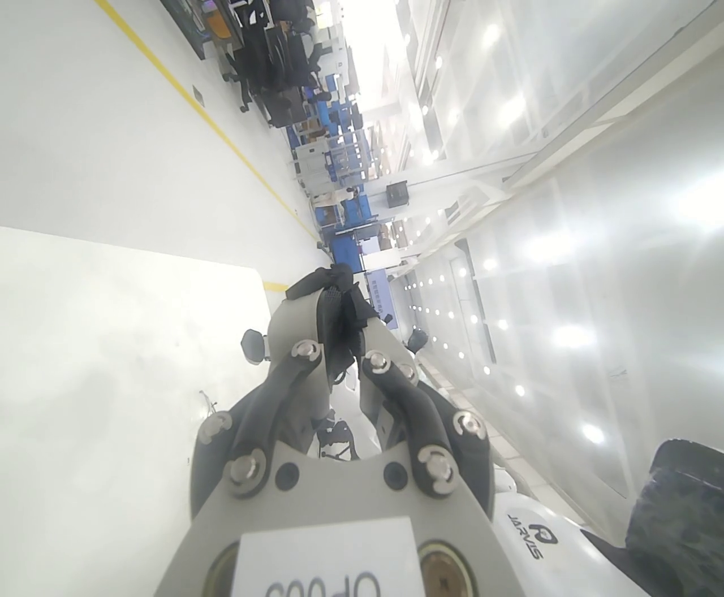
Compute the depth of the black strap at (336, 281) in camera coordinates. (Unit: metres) 0.13 metres
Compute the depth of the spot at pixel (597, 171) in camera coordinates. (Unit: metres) 4.16 metres
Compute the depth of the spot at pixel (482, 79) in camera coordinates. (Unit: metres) 5.20 metres
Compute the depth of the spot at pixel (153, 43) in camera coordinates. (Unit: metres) 1.70 metres
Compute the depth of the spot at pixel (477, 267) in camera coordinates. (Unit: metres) 6.34 metres
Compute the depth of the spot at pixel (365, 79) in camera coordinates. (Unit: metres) 5.86 metres
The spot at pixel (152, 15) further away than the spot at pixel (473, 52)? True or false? false
